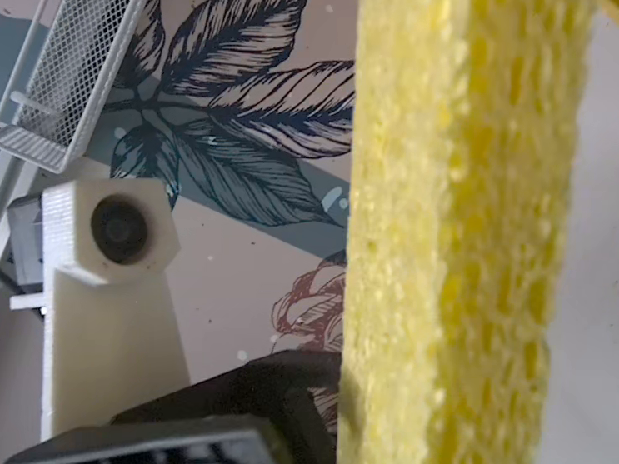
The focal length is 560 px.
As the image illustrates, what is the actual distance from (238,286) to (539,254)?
578mm

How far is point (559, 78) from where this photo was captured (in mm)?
61

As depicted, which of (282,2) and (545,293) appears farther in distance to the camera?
(282,2)

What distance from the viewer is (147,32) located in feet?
1.869

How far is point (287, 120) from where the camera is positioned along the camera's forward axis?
23.75 inches

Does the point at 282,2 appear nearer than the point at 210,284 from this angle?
Yes

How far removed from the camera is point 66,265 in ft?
0.637

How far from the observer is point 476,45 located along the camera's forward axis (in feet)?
0.199

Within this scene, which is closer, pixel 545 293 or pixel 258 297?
pixel 545 293

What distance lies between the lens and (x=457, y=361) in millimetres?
65

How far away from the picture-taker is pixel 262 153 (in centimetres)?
60.7

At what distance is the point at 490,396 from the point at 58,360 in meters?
0.156

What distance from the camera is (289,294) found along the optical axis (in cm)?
64.1

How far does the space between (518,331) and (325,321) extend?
1.952ft

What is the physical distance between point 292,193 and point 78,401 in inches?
17.41

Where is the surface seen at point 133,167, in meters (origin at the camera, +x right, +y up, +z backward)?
(-0.160, 0.056, -0.594)

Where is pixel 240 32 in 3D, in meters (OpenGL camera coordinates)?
(-0.060, 0.178, -0.580)

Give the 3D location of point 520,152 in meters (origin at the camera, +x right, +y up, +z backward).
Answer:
(0.025, 0.009, -0.062)

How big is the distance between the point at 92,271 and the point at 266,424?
9.6 centimetres

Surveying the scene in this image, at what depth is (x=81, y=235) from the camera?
19.6cm

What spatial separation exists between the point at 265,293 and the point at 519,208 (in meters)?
0.582

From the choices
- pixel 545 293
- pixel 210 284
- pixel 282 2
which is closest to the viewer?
pixel 545 293

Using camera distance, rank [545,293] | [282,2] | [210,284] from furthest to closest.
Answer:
1. [210,284]
2. [282,2]
3. [545,293]
